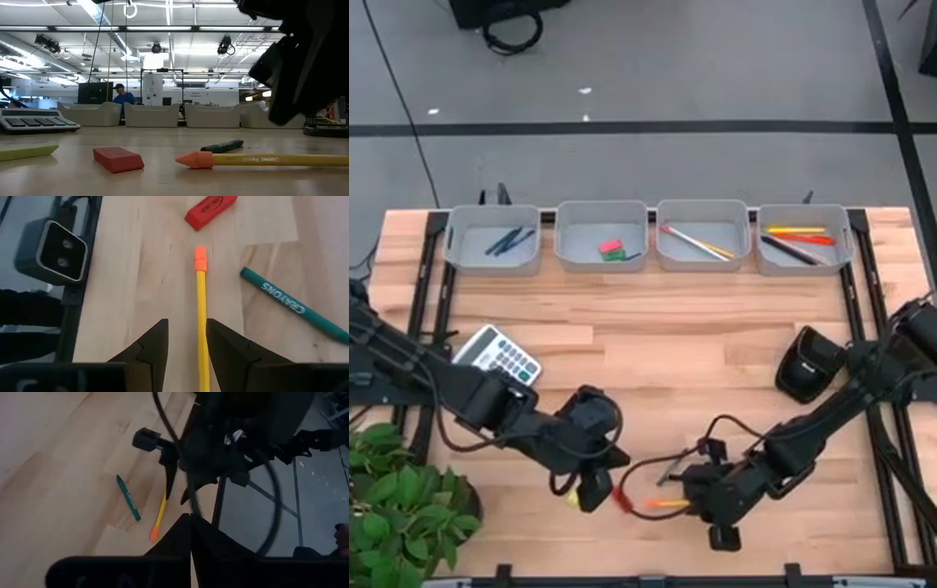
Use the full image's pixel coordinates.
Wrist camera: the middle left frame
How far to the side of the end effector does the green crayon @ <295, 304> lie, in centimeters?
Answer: right: 7.6 cm
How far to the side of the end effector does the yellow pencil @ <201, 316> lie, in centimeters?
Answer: right: 1.2 cm
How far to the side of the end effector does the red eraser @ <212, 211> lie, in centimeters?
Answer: right: 2.5 cm
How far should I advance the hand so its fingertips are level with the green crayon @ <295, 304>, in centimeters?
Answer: 1.8 cm
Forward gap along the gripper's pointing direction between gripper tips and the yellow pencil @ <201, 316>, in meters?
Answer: 0.028 m
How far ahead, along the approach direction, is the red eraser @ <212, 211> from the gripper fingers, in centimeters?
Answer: 8.6 cm
